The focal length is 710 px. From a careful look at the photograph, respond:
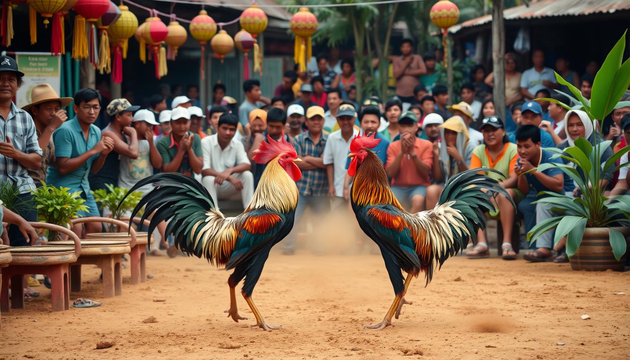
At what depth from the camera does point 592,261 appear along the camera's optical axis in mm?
8227

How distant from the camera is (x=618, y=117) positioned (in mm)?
9430

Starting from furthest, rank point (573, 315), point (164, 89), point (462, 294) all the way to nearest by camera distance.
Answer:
point (164, 89)
point (462, 294)
point (573, 315)

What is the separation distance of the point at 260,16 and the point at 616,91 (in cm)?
610

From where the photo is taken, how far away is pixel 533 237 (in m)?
8.34

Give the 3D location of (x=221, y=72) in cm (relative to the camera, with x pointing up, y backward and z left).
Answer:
(255, -1694, 222)

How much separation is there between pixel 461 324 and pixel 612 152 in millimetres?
4240

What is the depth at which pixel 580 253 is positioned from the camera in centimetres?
831

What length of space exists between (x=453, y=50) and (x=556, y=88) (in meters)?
5.58

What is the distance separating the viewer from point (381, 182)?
602 cm

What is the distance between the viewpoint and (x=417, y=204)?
1017 cm

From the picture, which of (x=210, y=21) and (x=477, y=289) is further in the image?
(x=210, y=21)

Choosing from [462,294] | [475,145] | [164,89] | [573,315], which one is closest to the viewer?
[573,315]

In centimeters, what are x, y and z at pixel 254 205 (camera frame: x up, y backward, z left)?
(-22, -601, 51)

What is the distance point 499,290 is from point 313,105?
6633 mm

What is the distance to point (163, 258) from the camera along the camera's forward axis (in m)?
10.4

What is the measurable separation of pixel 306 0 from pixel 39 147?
33.7 ft

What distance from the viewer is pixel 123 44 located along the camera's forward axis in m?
11.0

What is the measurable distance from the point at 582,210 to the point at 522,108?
2452mm

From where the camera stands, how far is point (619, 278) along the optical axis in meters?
7.71

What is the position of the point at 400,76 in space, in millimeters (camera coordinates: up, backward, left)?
(2156, -14898, -1784)

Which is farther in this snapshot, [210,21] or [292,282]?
[210,21]
